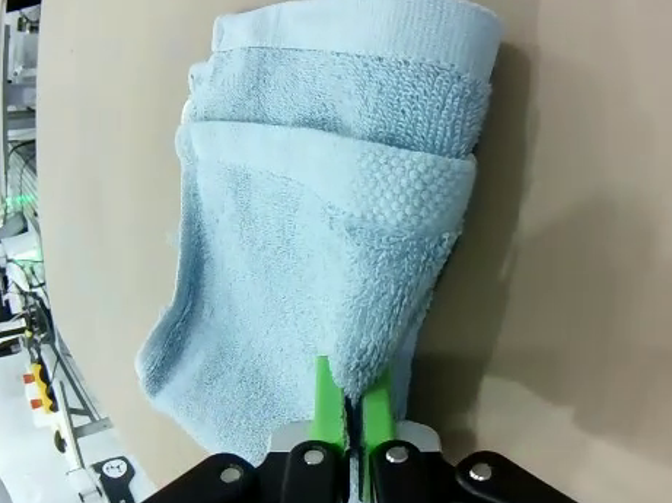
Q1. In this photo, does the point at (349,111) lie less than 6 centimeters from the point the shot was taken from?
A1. no

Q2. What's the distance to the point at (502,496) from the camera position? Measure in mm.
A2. about 86 millimeters

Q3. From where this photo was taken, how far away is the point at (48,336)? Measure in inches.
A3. about 65.3 inches

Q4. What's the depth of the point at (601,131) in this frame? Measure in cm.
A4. about 11.4 centimeters

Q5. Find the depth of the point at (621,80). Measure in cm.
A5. about 10.7 centimeters

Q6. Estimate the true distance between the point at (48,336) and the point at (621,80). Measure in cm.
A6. about 192.6 centimeters

